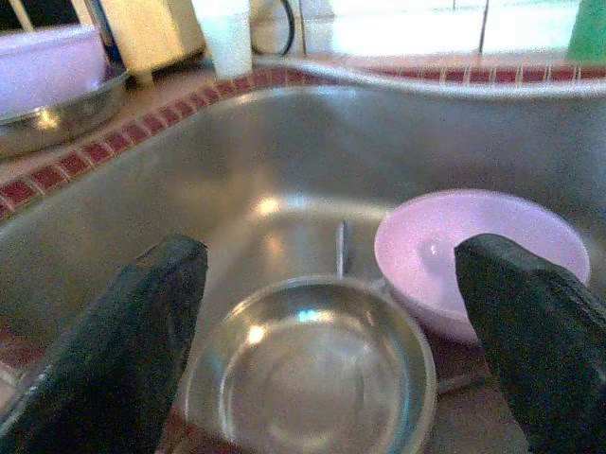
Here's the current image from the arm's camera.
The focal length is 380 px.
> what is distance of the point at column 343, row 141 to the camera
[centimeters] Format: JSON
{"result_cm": 36.9}
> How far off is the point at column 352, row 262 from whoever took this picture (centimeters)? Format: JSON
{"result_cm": 34.3}
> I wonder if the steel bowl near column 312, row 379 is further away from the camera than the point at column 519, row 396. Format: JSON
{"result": true}
